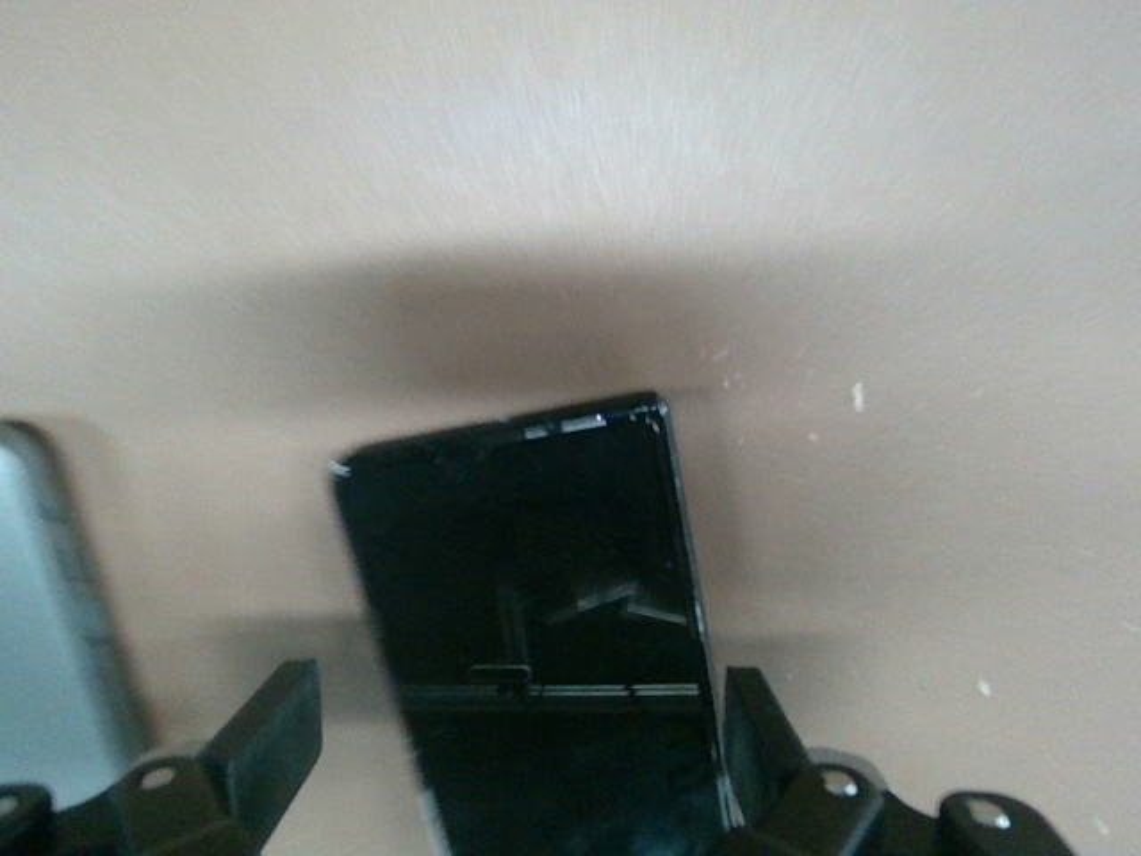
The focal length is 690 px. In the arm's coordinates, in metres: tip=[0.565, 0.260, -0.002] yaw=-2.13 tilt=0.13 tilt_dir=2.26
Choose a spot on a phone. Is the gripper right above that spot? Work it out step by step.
Phone: at (525, 551)
Going straight down, the gripper lands at: (529, 681)
Gap right in the image ~ 0.000 m
Gap up in the image ~ 0.036 m
Image right, in the arm's axes = (cos(yaw), sin(yaw)) = (cos(-2.13), sin(-2.13)) = (-0.531, -0.848)
Image up, in the arm's axes = (-sin(yaw), cos(yaw)) = (0.848, -0.531)
Move = gap right * image right + gap up * image up = 0.000 * (-0.531, -0.848) + 0.036 * (0.848, -0.531) = (0.031, -0.019) m
Goal = tip + move = (0.565, 0.260) + (0.031, -0.019) = (0.596, 0.241) m
Length of the move = sqrt(0.031**2 + (-0.019)**2) = 0.036 m
Lined up (within 0.02 m)? 0.036 >= 0.02, so no
